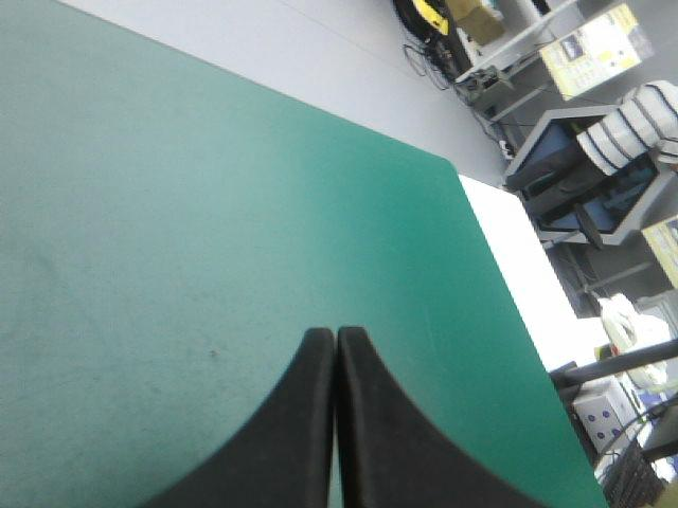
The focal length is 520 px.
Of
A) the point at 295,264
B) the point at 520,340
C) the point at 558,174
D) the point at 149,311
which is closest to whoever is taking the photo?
the point at 149,311

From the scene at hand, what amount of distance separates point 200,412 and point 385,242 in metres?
0.365

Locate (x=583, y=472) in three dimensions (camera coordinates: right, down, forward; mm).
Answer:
(381, 377, 813)

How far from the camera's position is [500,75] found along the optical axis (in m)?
4.076

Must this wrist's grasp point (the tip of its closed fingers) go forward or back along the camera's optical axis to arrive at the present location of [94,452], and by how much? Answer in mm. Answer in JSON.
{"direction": "forward", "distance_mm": 198}

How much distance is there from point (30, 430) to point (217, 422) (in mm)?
126

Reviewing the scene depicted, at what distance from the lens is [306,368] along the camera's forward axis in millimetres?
95

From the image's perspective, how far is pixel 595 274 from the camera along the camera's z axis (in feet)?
11.992

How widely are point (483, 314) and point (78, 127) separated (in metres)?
0.626

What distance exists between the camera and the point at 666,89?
98.64 inches

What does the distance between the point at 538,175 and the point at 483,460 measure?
2786mm

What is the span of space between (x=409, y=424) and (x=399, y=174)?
2.485 ft

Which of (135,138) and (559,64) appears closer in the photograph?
(135,138)

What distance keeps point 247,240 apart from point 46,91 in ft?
0.662

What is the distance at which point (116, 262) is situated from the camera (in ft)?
1.258

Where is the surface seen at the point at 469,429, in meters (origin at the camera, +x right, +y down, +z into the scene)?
(0.162, 0.242, 0.633)

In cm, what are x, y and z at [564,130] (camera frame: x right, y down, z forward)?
(139.6, -59.3, 321.5)

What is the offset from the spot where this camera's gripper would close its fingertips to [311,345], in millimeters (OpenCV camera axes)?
(-6, -8, -15)

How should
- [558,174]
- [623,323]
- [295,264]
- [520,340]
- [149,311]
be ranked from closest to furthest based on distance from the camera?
[149,311]
[295,264]
[520,340]
[623,323]
[558,174]

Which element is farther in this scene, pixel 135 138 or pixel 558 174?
pixel 558 174

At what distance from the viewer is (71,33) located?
0.449 metres

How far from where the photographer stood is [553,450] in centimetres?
77.3

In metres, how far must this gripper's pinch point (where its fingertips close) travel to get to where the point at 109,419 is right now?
0.271

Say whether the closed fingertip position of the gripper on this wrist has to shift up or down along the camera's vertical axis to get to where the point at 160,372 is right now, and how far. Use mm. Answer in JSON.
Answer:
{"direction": "down", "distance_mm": 70}

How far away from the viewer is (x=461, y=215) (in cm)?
93.9

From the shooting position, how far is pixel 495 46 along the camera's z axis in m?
4.032

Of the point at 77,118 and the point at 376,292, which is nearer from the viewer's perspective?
the point at 77,118
